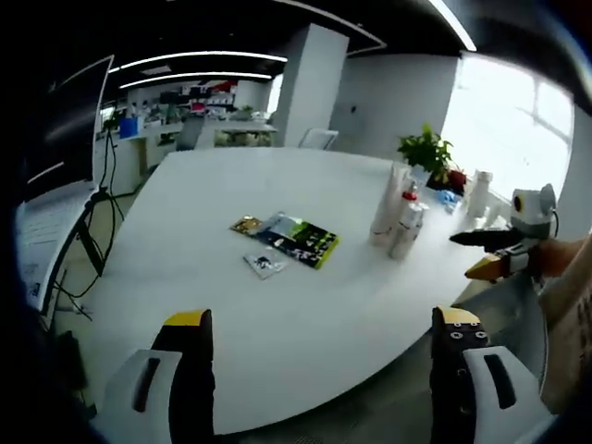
- Between the spot at pixel [228, 80] and the spot at pixel [297, 207], what's closest to the camera?
- the spot at pixel [297, 207]
- In this picture, how far from the camera is the spot at pixel [338, 364]?
- approx. 193 millimetres
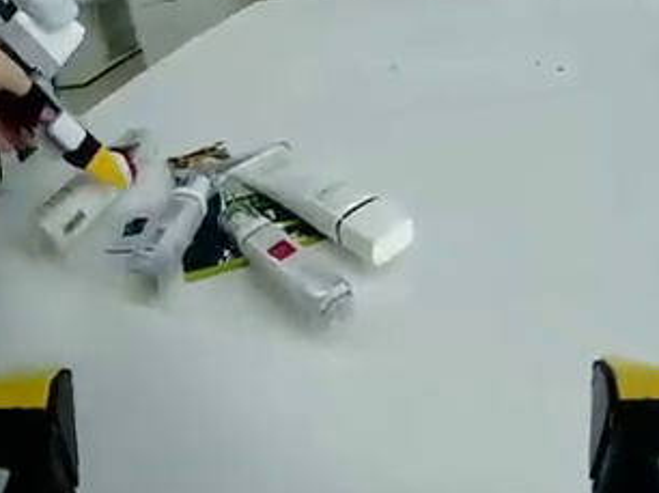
- Between the spot at pixel [9, 141] and the spot at pixel [121, 39], what's closest to the camera?
- the spot at pixel [9, 141]
- In this picture, how far from the camera is the spot at pixel [313, 222]?
- approx. 330 millimetres
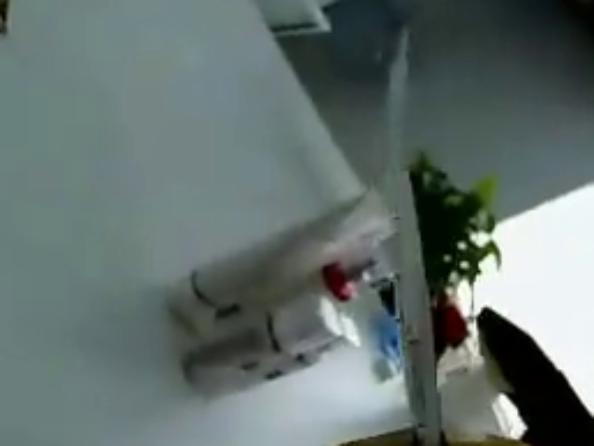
- Between the spot at pixel [387, 363] and the spot at pixel [183, 236], what's closest to the camera?
- the spot at pixel [183, 236]
- In this picture, how far from the camera is the spot at pixel [15, 414]?
- approx. 197 millimetres
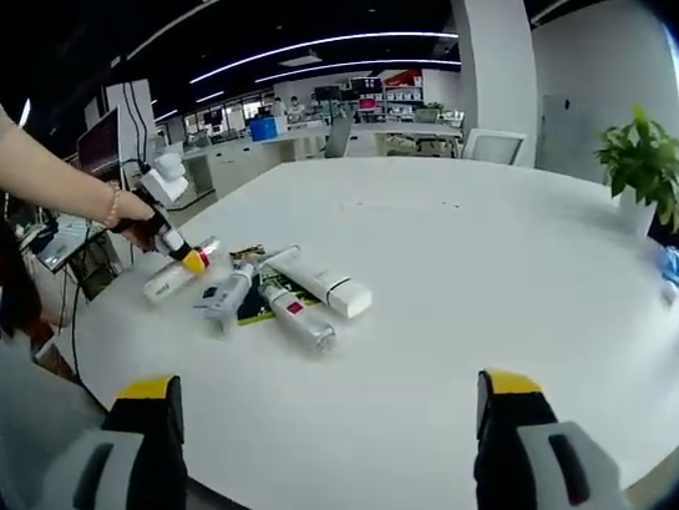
- Between the spot at pixel [233, 454] and the spot at pixel [111, 206], what's closest to the camera?
- the spot at pixel [233, 454]
- In this picture, how far from the camera is the spot at pixel [189, 439]?
- approx. 169 millimetres
